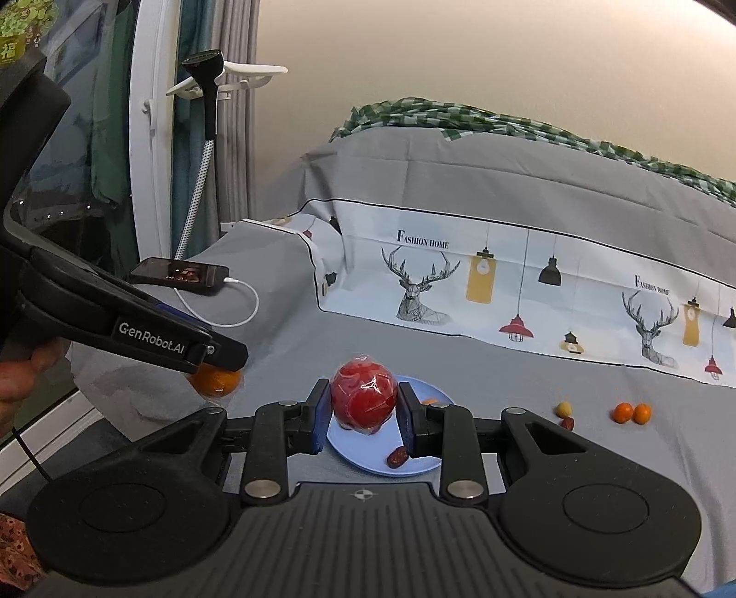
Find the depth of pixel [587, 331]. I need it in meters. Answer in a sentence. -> Measured from the camera, pixel [587, 331] is 0.680 meters away.
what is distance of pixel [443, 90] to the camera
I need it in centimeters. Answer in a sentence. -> Pixel [443, 90] has a depth from the camera of 83.2 centimeters.
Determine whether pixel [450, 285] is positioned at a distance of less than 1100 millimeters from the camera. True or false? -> True
